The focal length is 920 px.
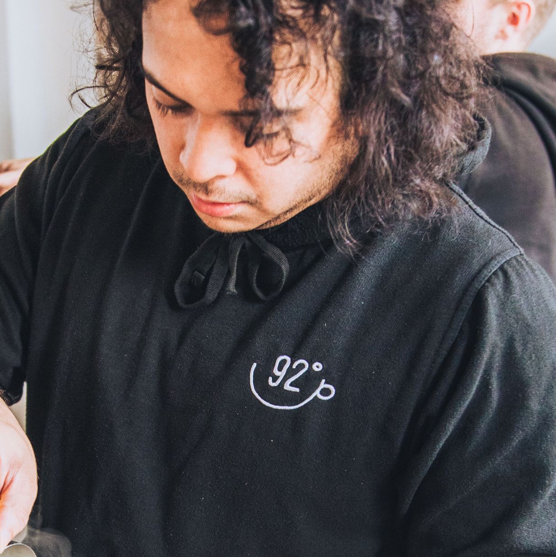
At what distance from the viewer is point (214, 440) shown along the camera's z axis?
0.95 meters

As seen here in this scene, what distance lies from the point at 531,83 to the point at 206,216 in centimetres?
119

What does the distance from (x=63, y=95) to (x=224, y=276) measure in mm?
1703

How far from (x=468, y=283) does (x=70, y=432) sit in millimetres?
471

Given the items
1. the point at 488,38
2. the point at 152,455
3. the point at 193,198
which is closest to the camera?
the point at 193,198

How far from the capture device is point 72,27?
248 cm

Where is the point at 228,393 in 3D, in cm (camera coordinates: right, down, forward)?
(-5, 12, 95)

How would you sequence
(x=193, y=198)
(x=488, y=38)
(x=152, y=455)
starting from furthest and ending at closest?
1. (x=488, y=38)
2. (x=152, y=455)
3. (x=193, y=198)

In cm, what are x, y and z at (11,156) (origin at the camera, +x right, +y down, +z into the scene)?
(-65, -30, 219)

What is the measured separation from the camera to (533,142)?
5.78 ft

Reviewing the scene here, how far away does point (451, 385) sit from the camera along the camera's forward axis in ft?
2.93

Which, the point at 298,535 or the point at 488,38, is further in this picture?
the point at 488,38

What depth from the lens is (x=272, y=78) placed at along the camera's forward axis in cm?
73

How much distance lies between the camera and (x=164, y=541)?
986 millimetres

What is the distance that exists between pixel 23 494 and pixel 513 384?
464 millimetres

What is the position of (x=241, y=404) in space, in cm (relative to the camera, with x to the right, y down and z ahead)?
(-4, 13, 94)

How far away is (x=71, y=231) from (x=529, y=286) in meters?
0.51

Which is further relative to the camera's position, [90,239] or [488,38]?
[488,38]

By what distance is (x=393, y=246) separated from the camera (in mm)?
939

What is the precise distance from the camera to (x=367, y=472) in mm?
932

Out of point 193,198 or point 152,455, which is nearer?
point 193,198

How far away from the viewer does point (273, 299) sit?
3.15 ft

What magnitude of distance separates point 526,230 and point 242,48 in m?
1.10
